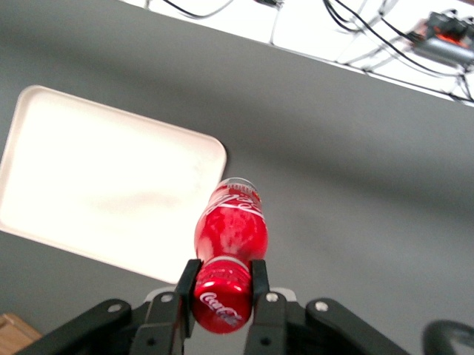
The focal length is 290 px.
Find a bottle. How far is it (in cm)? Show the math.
Pixel: (232, 233)
Edge pixels: (196, 255), (264, 256)
Size in the image = √((264 − 196)² + (256 − 255)²) = 68 px
True size ≈ 3.9 cm
Distance from the camera = focal length × true size / size in the image = 290 × 3.9 / 68 = 16.6 cm
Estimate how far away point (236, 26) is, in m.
0.518
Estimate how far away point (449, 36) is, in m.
0.510
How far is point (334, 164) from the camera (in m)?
0.514
